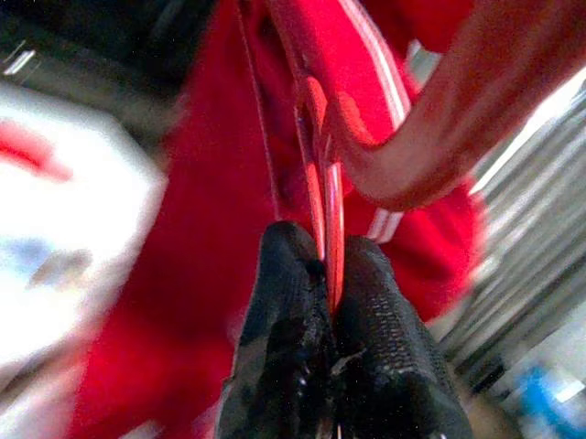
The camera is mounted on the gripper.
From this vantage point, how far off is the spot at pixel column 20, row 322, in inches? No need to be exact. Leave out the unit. 12
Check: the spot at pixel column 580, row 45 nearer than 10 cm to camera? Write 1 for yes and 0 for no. 1
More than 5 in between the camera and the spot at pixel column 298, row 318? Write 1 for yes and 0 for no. 0
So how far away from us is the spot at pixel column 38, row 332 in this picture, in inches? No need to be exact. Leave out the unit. 12
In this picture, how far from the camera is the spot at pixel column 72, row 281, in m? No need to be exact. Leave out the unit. 0.35
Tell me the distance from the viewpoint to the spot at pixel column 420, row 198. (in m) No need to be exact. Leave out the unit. 0.06
